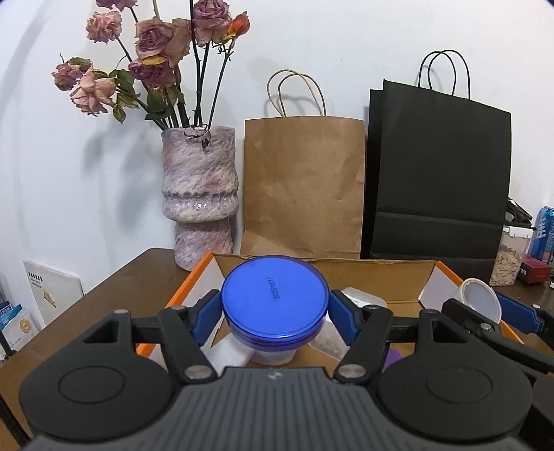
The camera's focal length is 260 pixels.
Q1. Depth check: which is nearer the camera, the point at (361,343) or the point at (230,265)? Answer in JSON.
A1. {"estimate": "point at (361,343)"}

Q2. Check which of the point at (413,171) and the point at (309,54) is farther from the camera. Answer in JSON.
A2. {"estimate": "point at (309,54)"}

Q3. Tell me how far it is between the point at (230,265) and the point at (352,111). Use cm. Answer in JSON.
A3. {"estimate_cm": 33.7}

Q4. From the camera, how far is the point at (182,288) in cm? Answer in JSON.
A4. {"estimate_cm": 24.5}

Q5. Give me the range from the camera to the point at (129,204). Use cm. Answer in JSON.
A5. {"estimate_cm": 54.4}

